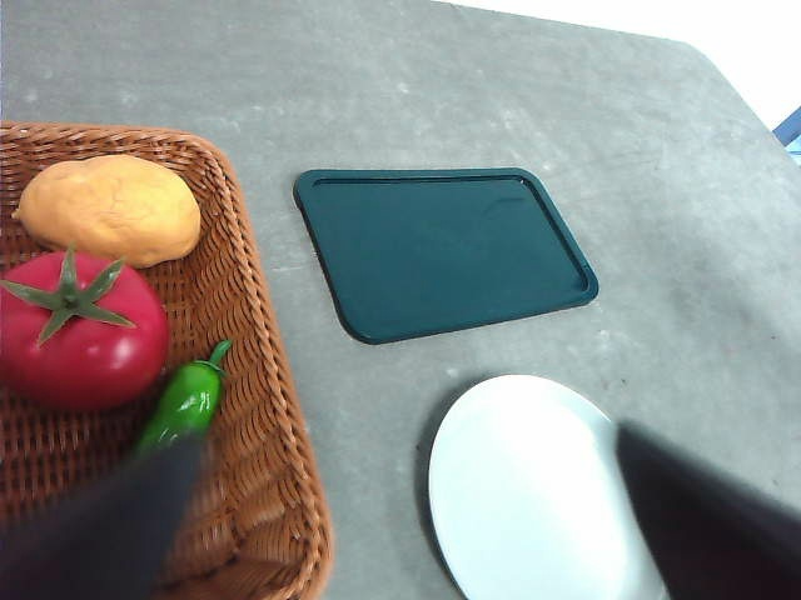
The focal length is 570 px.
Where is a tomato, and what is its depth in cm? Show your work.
Position in the image: (93, 363)
Edges: (84, 255), (84, 408)
Size in pixels = 408 - 255 = 153 px
True size ≈ 7.6 cm
Distance = focal length · true size / size in pixels = 570 · 7.6 / 153 = 28.3 cm
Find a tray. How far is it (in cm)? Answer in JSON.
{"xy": [429, 253], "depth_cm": 48.6}
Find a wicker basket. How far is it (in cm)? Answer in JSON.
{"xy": [254, 536], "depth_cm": 29.7}
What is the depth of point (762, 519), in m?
0.081
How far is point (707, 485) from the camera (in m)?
0.091
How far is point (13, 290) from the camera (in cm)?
25.9
